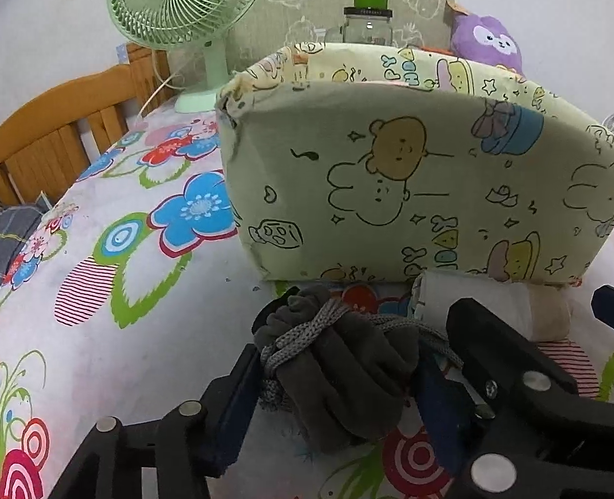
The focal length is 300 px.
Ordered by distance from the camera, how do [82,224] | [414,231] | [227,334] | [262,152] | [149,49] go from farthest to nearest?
[149,49]
[82,224]
[227,334]
[414,231]
[262,152]

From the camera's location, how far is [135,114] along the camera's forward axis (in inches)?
21.73

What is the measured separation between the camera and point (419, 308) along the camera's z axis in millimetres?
121

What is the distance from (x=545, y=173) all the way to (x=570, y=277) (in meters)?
0.09

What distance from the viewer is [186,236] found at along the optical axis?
7.47 inches

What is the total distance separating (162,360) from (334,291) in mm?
93

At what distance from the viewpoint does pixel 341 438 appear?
0.277ft

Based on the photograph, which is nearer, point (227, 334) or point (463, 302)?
point (463, 302)

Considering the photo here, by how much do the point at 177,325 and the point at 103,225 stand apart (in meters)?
0.14

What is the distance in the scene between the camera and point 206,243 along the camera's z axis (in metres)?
0.18

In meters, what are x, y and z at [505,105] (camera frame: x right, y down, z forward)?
(0.063, -0.049, 0.075)

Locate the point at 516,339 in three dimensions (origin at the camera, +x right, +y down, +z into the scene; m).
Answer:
(0.054, 0.023, 0.062)

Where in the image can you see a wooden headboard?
[53,141]

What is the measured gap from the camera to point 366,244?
0.403 feet

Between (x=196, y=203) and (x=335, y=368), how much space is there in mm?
173

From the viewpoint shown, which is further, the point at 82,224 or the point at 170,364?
the point at 82,224

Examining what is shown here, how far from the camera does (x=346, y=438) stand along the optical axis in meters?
0.09

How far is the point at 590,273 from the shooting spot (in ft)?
0.47
